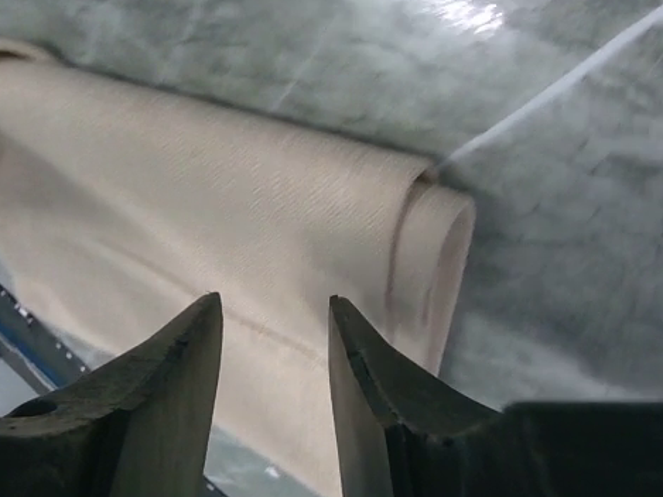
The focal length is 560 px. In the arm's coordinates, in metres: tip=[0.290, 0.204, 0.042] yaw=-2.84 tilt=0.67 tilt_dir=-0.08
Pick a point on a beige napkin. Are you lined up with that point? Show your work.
Beige napkin: at (129, 201)
Going straight down, the gripper lands at: (311, 275)
Error right in the picture ≈ -0.078 m
Error up in the picture ≈ -0.003 m
Picture right, in the arm's axes = (cos(yaw), sin(yaw)) = (cos(-2.84), sin(-2.84)) = (-0.955, -0.297)
Picture up, in the arm's axes = (-sin(yaw), cos(yaw)) = (0.297, -0.955)
Move = error right × picture right + error up × picture up = -0.078 × (-0.955, -0.297) + (-0.003) × (0.297, -0.955) = (0.074, 0.026) m
Target = tip + move = (0.290, 0.204) + (0.074, 0.026) = (0.364, 0.230) m
Length of the move = √(0.074² + 0.026²) = 0.078 m
Lined up (within 0.02 m)? 0.078 ≥ 0.02, so no
